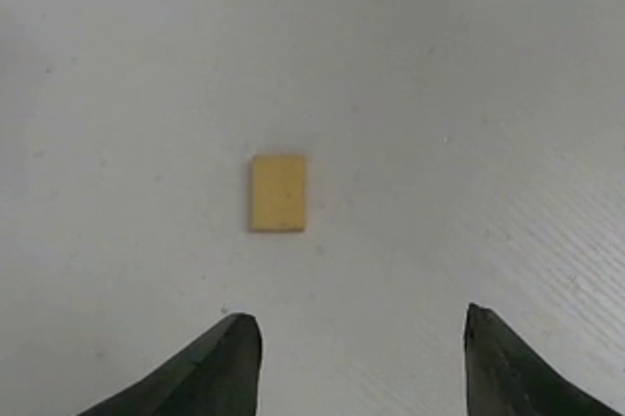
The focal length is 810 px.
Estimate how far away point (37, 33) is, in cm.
36.3
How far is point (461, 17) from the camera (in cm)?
36.2
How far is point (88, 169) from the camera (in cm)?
35.3
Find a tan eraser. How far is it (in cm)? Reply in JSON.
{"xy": [274, 173], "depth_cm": 34.1}
